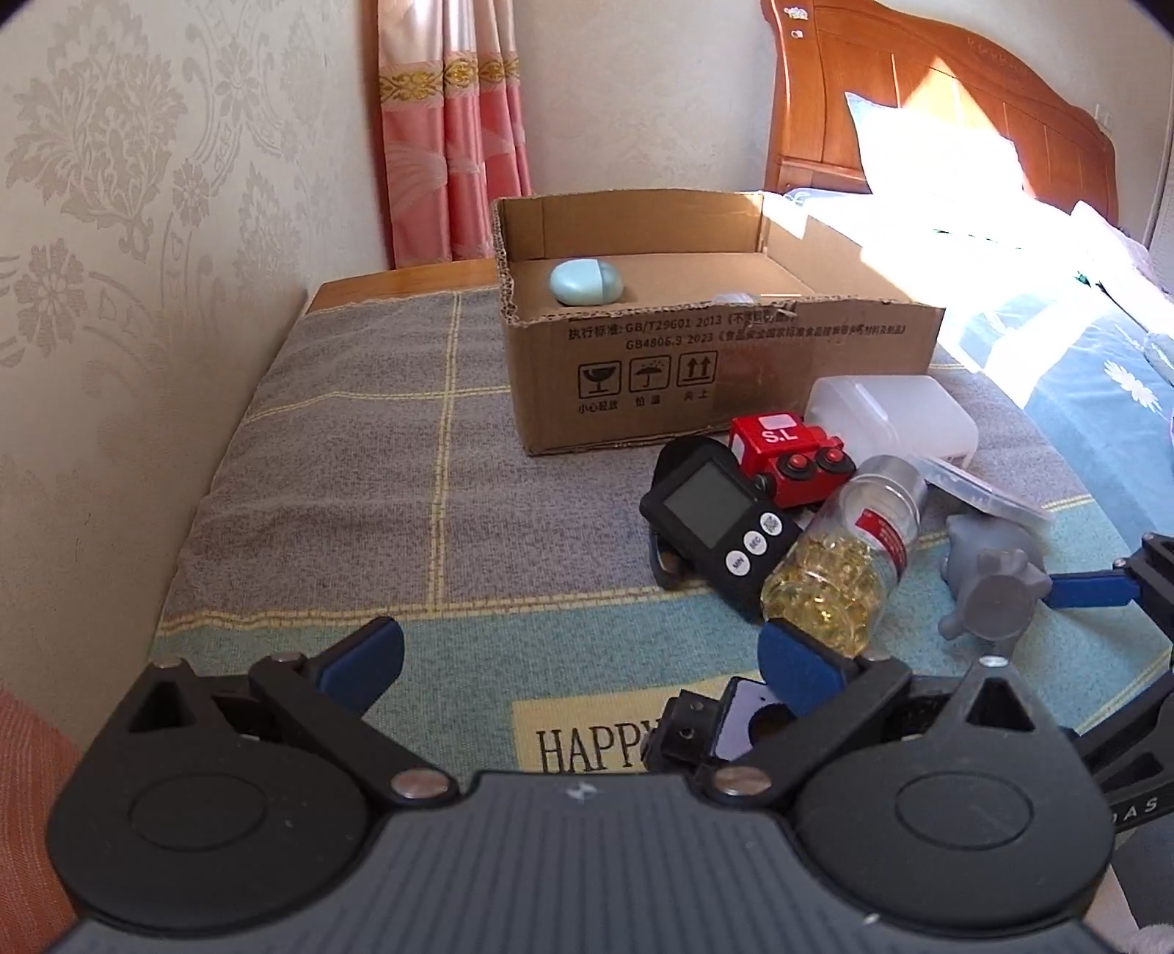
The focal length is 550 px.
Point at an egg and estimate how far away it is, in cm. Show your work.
Location: (580, 279)
Endpoints: (549, 282), (622, 282)
Size in the image = 622 − 549 = 73 px
True size ≈ 5.0 cm
Distance from the camera = focal length × true size ÷ size in the image = 550 × 5.0 ÷ 73 = 37.7 cm
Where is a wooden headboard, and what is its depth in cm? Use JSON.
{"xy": [813, 157], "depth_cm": 112.5}
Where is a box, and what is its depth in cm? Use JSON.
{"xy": [662, 362], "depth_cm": 25.0}
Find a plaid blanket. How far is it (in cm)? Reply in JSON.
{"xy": [376, 481], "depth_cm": 26.5}
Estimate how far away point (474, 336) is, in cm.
36.6
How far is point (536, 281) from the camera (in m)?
0.404
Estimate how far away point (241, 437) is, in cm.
29.0
